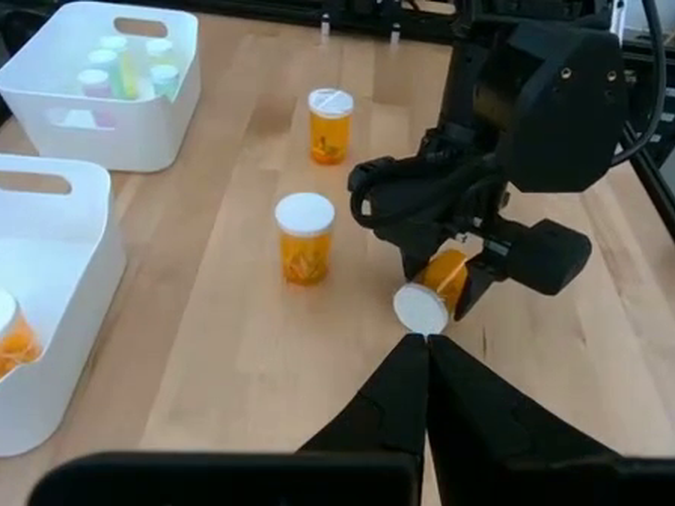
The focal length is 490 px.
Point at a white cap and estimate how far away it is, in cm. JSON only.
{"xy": [305, 210], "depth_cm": 37.7}
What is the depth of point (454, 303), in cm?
36.7
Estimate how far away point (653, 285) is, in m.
0.471
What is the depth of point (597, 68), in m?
0.231
